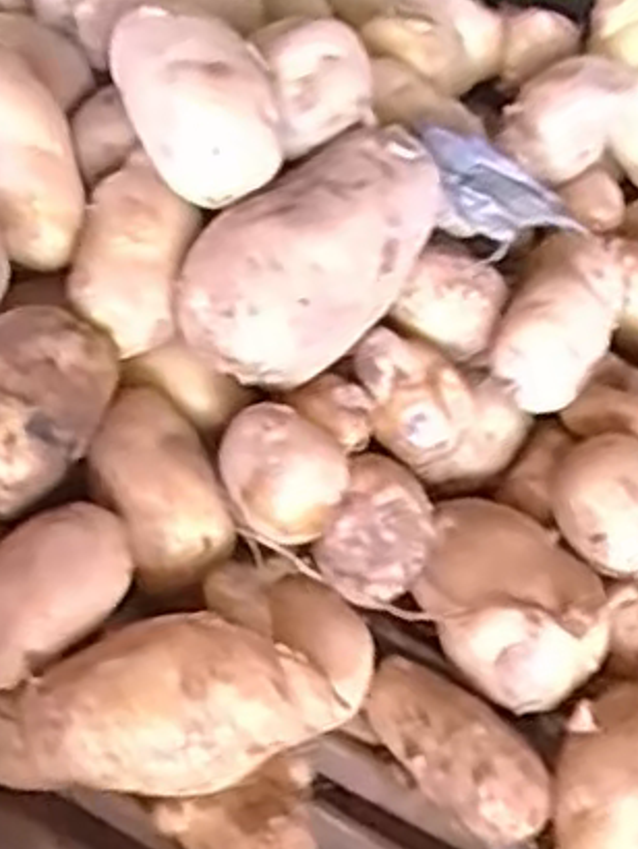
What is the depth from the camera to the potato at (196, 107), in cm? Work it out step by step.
Edge pixels: (141, 6), (236, 202)
Real size across the view ≈ 8.9 cm
Size in pixels = √((236 − 141)² + (202 − 6)²) = 218 px
Focal length ≈ 1240 px
Depth = focal length × real size / size in pixels = 1240 × 8.9 / 218 = 50.6 cm
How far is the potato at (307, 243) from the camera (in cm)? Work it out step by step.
Edge pixels: (186, 344), (438, 174)
Real size across the view ≈ 12.8 cm
Size in pixels = √((438 − 186)² + (344 − 174)²) = 304 px
Depth = focal length × real size / size in pixels = 1240 × 12.8 / 304 = 52.2 cm
